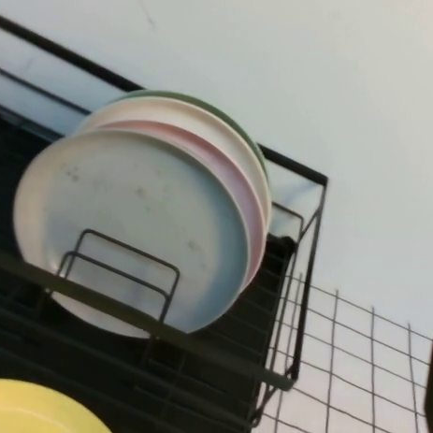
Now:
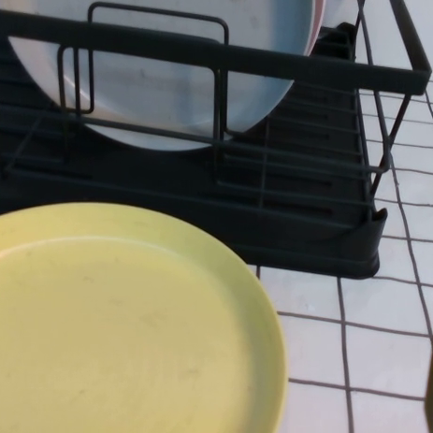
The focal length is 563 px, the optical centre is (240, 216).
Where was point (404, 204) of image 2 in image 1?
[279, 422]
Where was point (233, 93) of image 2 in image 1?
[173, 306]
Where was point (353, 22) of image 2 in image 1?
[295, 240]
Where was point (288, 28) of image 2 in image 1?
[226, 280]
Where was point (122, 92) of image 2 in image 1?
[89, 278]
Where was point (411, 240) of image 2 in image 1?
out of view
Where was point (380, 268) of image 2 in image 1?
out of view
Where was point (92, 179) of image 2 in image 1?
[42, 346]
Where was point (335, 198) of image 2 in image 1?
[224, 412]
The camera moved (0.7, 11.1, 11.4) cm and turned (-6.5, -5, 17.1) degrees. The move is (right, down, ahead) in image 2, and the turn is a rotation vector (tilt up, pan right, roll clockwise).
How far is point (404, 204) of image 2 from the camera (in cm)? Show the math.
In image 1: (279, 422)
Lens distortion: small
Corrected for the turn = (279, 422) rotated by (6.5, 5, -17.1) degrees = (375, 328)
Disparity in y = 328 − 204 = 124 px
Pixels from centre = 328 − 216 = 112 px
Depth = (focal length × move down − pixels from centre × move ahead) / disparity = (563 × 11.1 − 112 × 11.4) / 124 = (6249.3 − 1276.8) / 124 = 4972.5 / 124 = 40.1 cm
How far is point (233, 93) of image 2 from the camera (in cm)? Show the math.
In image 1: (173, 306)
Lens distortion: small
Corrected for the turn = (173, 306) rotated by (6.5, 5, -17.1) degrees = (242, 250)
Disparity in y = 250 − 93 = 157 px
Pixels from centre = 250 − 216 = 34 px
Depth = (focal length × move down − pixels from centre × move ahead) / disparity = (563 × 11.1 − 34 × 11.4) / 157 = (6249.3 − 387.6) / 157 = 5861.7 / 157 = 37.3 cm
